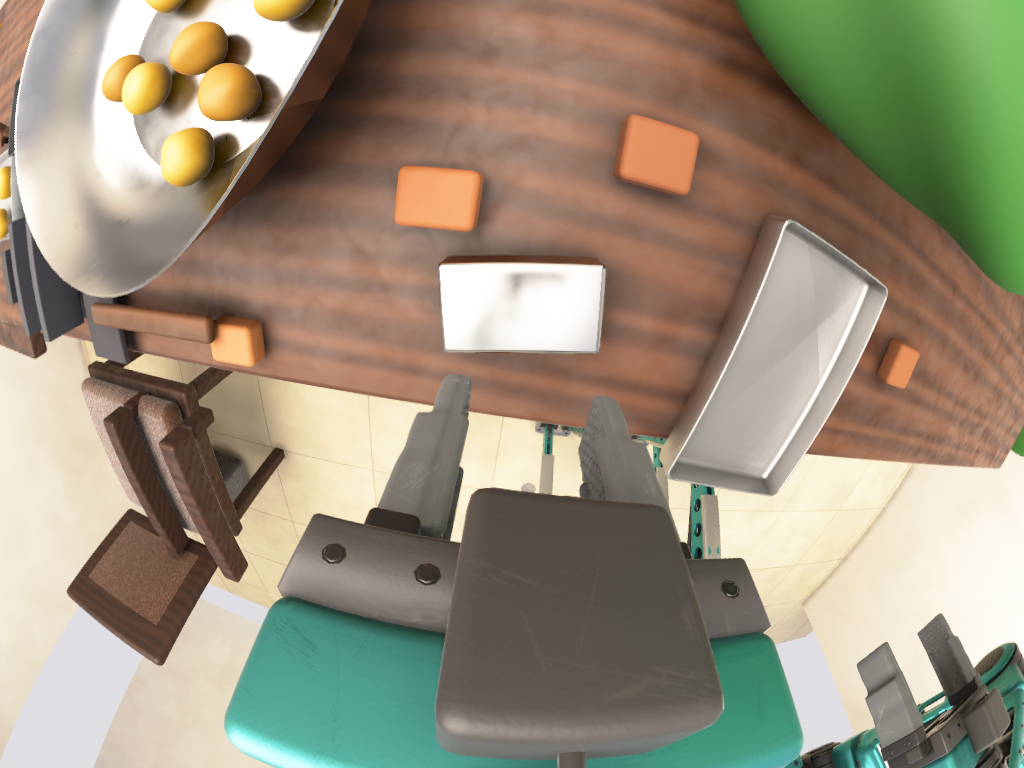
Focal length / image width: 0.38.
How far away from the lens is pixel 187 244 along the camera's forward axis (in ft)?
0.528

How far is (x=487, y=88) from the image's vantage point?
23.0cm

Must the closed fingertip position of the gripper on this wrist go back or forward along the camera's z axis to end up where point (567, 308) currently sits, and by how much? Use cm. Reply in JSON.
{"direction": "forward", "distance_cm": 11.7}

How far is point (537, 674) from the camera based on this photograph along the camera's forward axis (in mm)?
31

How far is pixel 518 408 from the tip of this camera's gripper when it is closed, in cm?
19.9

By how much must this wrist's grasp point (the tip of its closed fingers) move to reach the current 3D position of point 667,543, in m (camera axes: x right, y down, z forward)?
(0.015, 0.010, -0.109)

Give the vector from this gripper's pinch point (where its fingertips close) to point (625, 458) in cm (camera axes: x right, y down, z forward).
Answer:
(2.9, 1.1, -4.1)

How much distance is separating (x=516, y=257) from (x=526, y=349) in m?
0.069

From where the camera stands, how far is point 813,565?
1.692 m

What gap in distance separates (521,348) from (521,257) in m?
0.068

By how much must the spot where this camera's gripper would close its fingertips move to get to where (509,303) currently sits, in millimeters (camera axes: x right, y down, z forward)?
(-8, -70, 117)

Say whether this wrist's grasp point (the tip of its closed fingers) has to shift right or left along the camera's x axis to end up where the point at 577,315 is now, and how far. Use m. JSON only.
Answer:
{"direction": "right", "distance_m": 0.041}

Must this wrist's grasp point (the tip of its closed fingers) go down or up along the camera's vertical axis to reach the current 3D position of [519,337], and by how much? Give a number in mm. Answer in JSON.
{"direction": "up", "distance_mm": 47}

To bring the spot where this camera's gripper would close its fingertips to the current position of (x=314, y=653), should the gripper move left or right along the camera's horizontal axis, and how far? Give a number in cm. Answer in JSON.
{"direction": "left", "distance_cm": 3.6}

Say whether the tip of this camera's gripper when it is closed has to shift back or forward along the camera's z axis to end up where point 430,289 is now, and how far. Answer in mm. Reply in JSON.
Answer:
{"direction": "forward", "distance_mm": 149}

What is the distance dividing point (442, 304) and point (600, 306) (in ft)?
0.375

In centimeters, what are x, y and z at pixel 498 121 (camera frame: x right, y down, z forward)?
(-1.0, -19.3, 24.3)

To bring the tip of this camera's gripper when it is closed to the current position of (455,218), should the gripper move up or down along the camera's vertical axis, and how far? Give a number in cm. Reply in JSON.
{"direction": "up", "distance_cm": 12.8}

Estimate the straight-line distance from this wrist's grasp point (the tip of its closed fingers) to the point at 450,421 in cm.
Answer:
4.4

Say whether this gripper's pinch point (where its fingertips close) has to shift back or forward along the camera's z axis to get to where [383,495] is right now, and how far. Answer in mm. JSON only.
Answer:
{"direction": "back", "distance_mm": 68}
